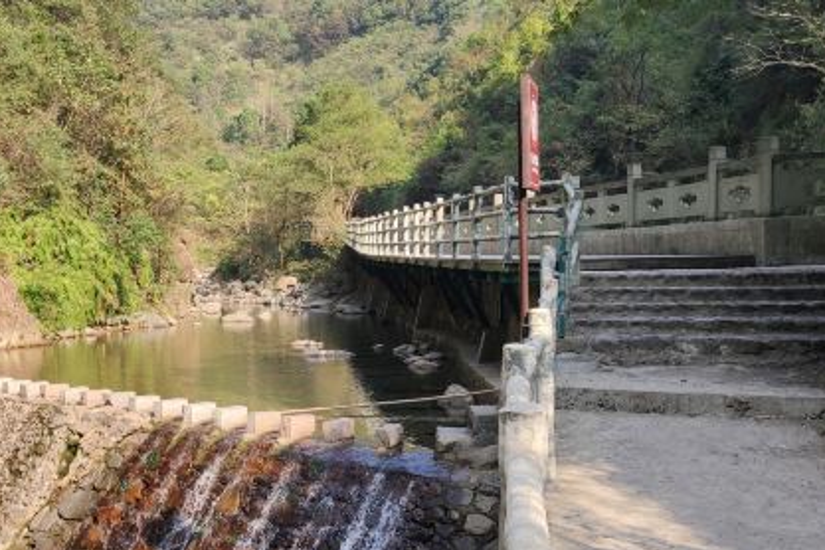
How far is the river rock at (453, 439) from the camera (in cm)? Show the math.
Opposite edges: (434, 438), (473, 438)
Actual span ≈ 38.5 cm
Span in the image = 473 − 434 = 39 px
Focal length ≈ 840 px
Distance from the camera = focal length × actual span ÷ span in the image = 840 × 38.5 ÷ 39 = 829.2 cm
